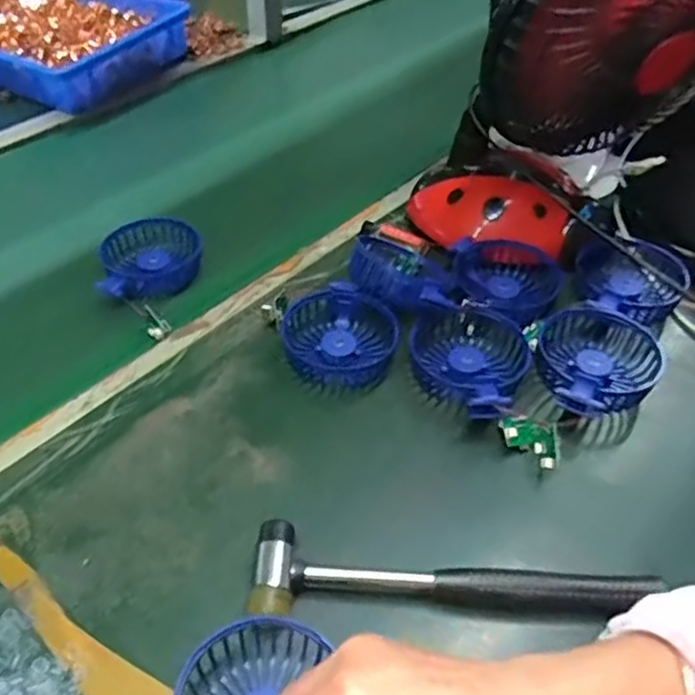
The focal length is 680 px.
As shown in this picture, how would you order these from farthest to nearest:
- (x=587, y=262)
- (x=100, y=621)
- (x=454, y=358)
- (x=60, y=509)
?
1. (x=587, y=262)
2. (x=454, y=358)
3. (x=60, y=509)
4. (x=100, y=621)

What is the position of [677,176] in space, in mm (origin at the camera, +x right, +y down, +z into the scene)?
(322, -168, 688)

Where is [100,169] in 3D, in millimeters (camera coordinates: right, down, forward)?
(-300, -215, 809)

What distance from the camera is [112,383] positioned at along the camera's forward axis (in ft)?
1.704

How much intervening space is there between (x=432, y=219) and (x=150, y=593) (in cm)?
42.6

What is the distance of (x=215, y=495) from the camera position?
0.458m

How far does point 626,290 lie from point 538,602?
312 mm

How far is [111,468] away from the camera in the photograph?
464mm

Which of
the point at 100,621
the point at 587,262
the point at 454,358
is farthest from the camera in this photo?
the point at 587,262

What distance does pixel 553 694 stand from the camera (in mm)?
287

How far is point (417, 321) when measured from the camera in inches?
22.10

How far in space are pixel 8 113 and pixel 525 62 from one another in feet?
2.236

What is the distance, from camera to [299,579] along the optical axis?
40.1 cm

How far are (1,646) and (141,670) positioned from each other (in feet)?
0.265

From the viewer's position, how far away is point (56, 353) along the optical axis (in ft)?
2.006

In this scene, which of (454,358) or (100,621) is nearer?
(100,621)

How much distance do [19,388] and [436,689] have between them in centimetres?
47.1

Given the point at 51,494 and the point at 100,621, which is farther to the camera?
the point at 51,494

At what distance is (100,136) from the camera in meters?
0.837

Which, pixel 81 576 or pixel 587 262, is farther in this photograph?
pixel 587 262

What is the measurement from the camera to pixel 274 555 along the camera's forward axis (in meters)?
0.401

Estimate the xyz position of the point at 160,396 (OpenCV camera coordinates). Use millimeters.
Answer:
(-140, 37, 502)

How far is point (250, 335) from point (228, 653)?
25.9 cm
